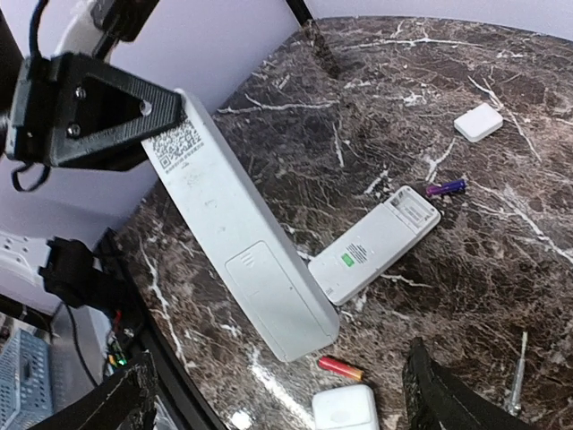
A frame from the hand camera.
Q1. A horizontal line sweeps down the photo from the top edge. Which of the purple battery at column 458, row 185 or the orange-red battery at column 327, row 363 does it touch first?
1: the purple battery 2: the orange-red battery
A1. 1: the purple battery

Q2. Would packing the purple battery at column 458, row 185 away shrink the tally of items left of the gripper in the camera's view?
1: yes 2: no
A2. 2: no

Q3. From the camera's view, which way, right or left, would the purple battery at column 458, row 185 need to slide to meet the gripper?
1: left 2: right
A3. 1: left

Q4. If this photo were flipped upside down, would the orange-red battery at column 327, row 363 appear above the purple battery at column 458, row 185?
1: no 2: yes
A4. 2: yes

